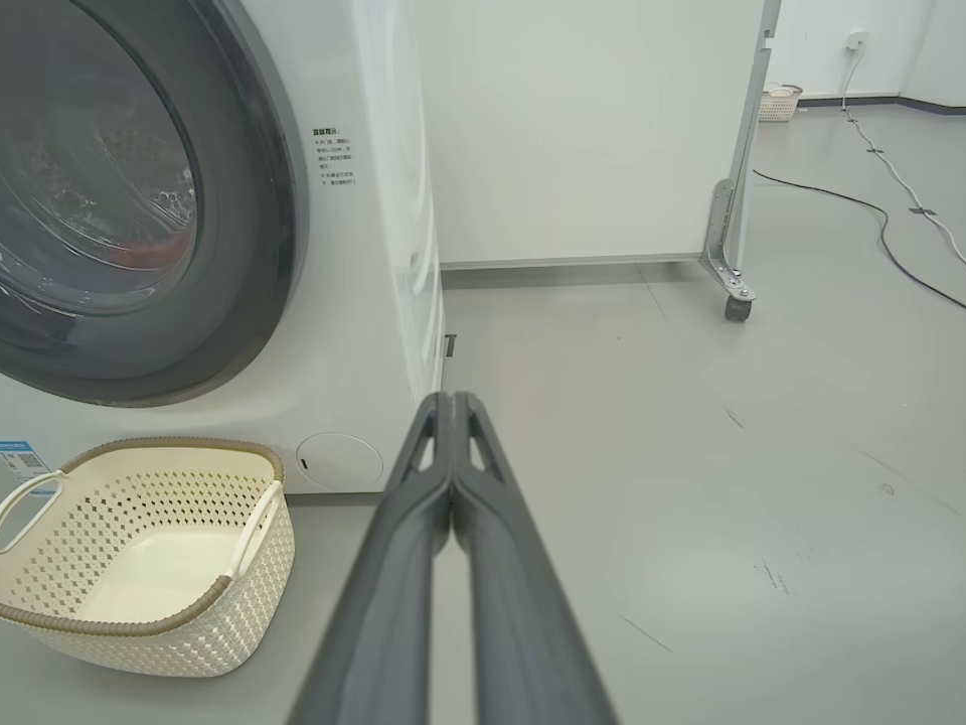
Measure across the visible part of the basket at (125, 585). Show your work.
Actual size ≈ 24.2 cm
Edge pixels: (119, 669), (138, 439)
Size in the image = √((138 − 119)² + (669 − 439)²) = 231 px
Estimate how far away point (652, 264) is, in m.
1.122
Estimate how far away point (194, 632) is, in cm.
41.6
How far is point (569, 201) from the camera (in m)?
0.959
